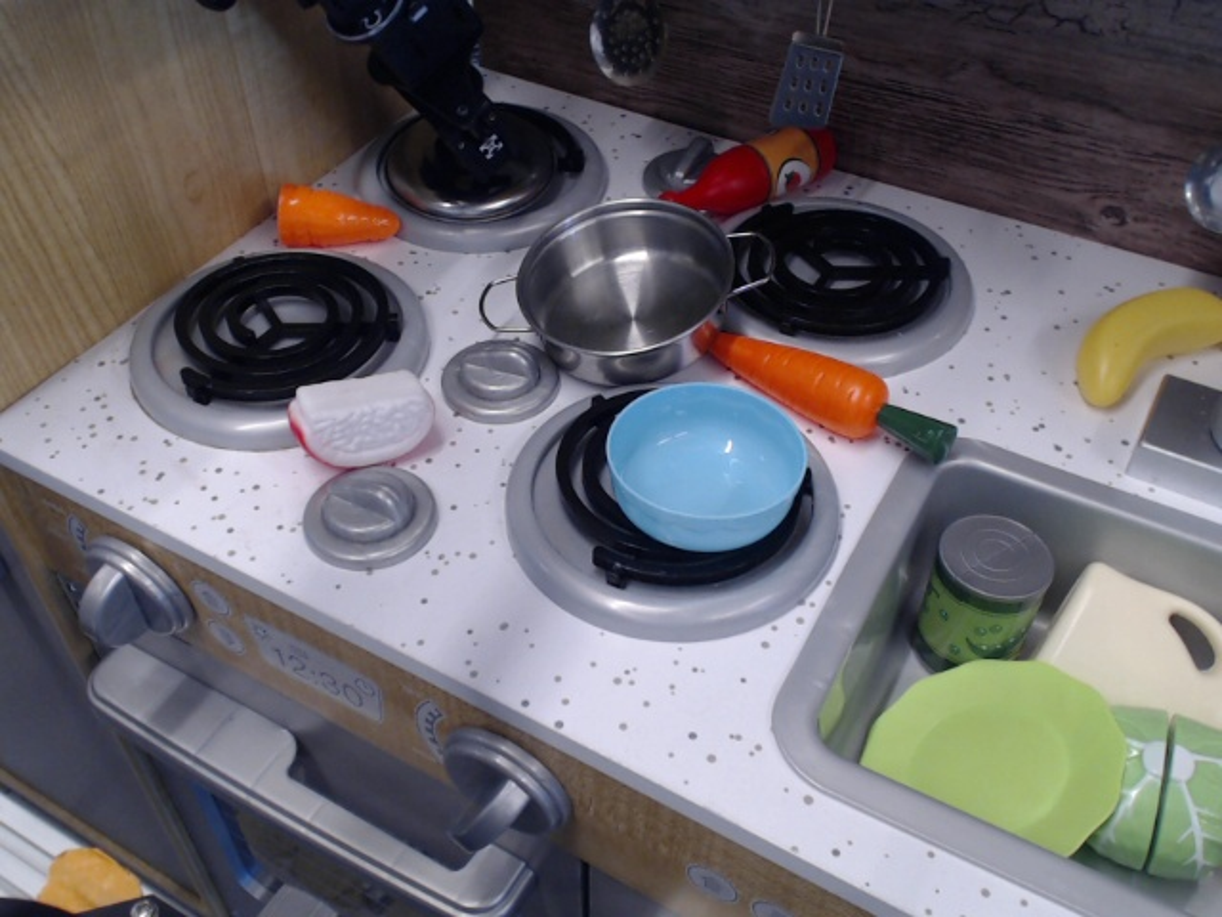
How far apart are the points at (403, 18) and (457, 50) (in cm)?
3.1
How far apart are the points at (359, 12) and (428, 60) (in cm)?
4.5
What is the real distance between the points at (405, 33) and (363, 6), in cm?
2.4
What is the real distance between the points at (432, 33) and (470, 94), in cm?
3.4
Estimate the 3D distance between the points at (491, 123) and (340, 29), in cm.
7.8
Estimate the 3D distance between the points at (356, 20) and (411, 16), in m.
0.03
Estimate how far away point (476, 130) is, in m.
0.54
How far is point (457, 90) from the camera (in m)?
0.53
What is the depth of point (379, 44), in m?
0.52
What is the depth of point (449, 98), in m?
0.53
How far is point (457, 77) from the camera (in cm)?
53.1
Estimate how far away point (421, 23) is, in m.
0.52
